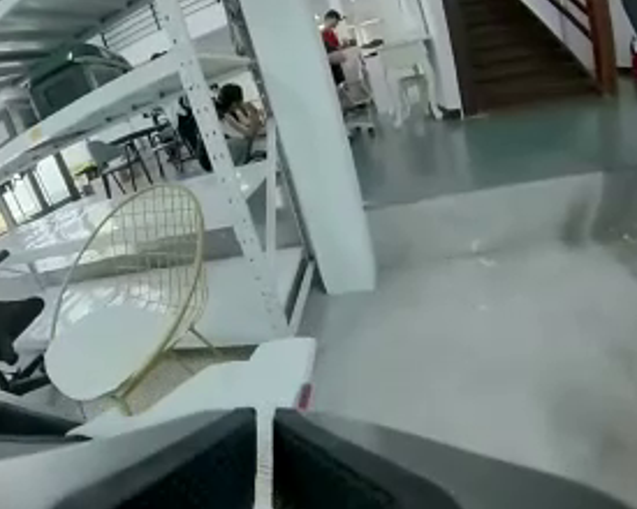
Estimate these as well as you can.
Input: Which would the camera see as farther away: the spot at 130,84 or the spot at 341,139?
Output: spot at 341,139
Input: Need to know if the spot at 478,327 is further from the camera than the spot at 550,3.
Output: No.
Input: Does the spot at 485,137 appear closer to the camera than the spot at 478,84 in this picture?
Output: Yes.
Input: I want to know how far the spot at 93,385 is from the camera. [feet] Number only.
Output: 1.8
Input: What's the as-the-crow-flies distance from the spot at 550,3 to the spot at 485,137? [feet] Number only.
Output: 8.6
